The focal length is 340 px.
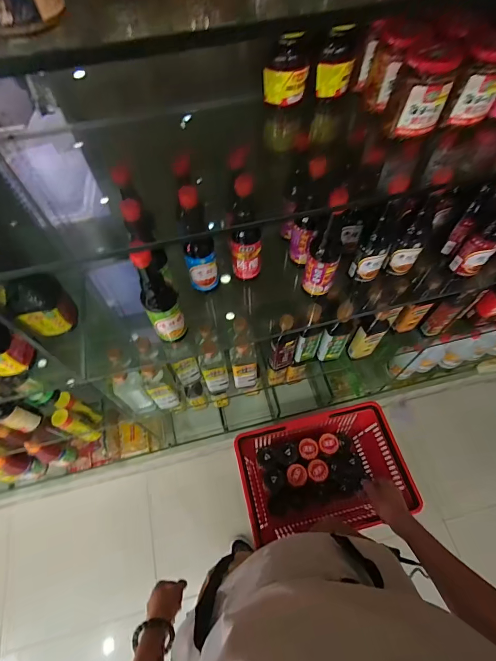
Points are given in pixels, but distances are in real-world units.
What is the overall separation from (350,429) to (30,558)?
4.879 feet

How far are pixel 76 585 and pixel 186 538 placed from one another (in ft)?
1.603

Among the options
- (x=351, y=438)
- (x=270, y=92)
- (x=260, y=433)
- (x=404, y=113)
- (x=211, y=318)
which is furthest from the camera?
(x=351, y=438)

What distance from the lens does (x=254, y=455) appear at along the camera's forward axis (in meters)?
1.082

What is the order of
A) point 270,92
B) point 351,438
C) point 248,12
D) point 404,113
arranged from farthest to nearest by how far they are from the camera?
point 351,438, point 270,92, point 404,113, point 248,12

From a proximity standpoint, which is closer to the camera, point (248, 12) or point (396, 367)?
point (248, 12)

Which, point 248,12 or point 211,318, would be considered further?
point 211,318

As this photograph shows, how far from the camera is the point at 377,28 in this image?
0.495 meters

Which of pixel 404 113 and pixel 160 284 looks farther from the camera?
pixel 160 284

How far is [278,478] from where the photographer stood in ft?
3.471

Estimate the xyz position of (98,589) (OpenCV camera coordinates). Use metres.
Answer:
(-0.636, 1.101, 1.412)

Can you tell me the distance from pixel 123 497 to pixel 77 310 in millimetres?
1171

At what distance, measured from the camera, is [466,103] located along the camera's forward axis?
1.507ft

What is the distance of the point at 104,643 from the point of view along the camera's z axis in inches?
52.76

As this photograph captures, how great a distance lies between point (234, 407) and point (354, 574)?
1044mm

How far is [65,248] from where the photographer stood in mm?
724

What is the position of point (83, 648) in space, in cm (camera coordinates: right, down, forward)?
(-66.0, 127.4, 133.0)

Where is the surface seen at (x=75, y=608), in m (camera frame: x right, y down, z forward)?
(-0.721, 1.163, 1.387)

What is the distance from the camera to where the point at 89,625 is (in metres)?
1.365

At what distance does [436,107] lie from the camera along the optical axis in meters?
0.443

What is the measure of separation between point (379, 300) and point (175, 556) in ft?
4.542

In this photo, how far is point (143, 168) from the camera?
0.810 m

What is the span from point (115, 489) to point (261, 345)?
3.333 feet
